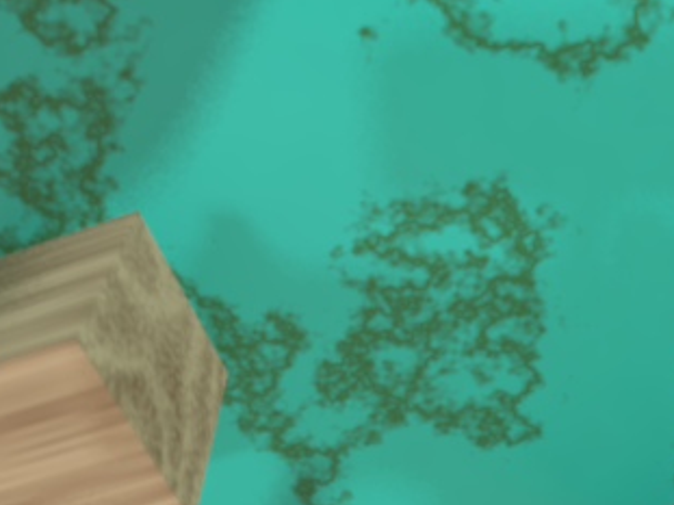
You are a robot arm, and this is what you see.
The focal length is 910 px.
Estimate the distance from the camera to the block at column 74, row 404. Answer in a sentence.
The range from the camera to the block at column 74, row 404 is 16.7 cm.
How much more depth does the spot at pixel column 337, row 360 have than the spot at pixel column 464, row 89? Answer in a sentence.
The additional distance from the camera to the spot at pixel column 337, row 360, beyond the spot at pixel column 464, row 89, is 3.6 cm.
How much distance lies between the spot at pixel column 599, row 386 and the block at column 74, row 404, point to point? Answer in a sentence.
distance from the spot at pixel column 599, row 386 to the block at column 74, row 404 is roughly 12.2 cm
Does the spot at pixel column 599, row 386 fall at a range of less than 50 cm from the camera?
yes
Please report the distance between the lens and the spot at pixel column 376, row 193. Answer in a sentence.
In this image, the depth of the spot at pixel column 376, row 193 is roughly 19.6 cm.
How far into the scene is the spot at pixel column 471, row 228, counting from the camera? Answer in a sentence.
The z-distance from the camera to the spot at pixel column 471, row 228 is 19.9 cm.
Tell me how far it is between the spot at pixel column 464, row 89 and the spot at pixel column 337, row 360. Answer in a sentence.
The spot at pixel column 464, row 89 and the spot at pixel column 337, row 360 sit about 7.3 cm from each other.
